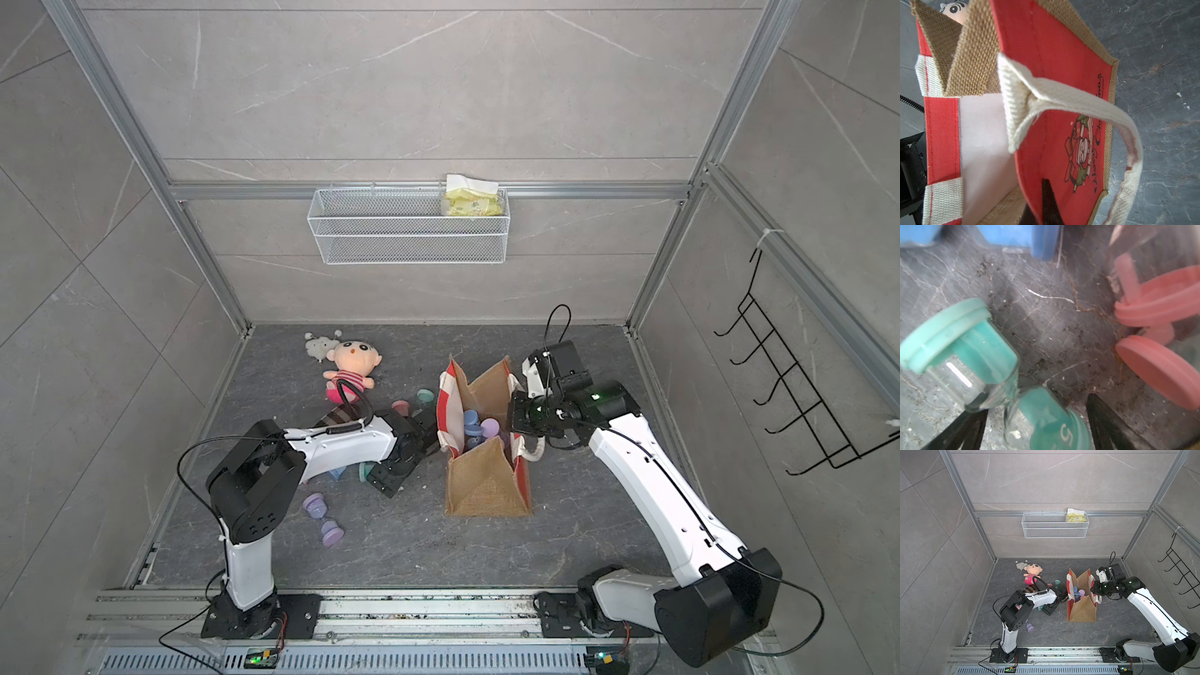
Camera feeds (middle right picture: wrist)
the pink hourglass @ (1161, 306) lateral offset (inches; use signs: + is left) = -2.3
